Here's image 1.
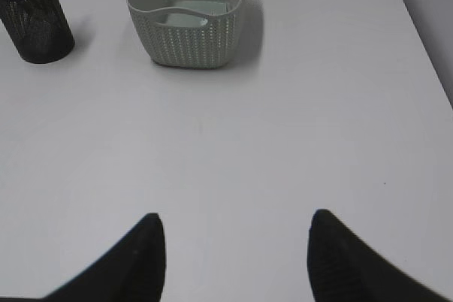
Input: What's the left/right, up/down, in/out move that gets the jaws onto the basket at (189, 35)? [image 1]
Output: left by 0.055 meters, up by 0.027 meters and forward by 0.391 meters
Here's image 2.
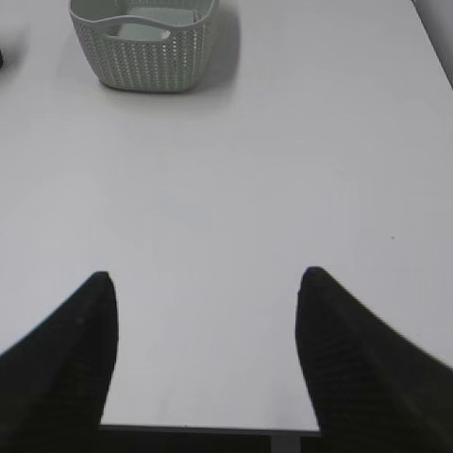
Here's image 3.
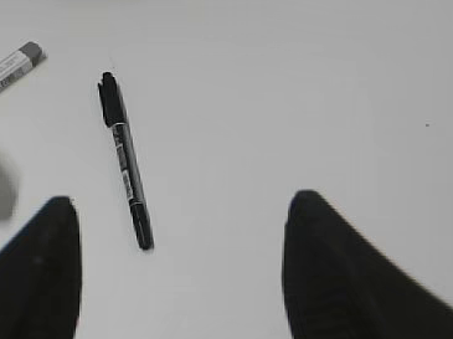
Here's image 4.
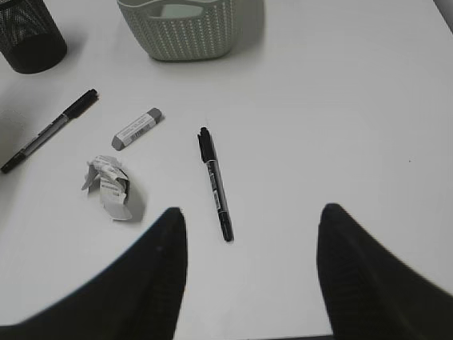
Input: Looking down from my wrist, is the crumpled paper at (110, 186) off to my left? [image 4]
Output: yep
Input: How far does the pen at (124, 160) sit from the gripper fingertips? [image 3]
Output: around 0.274 meters
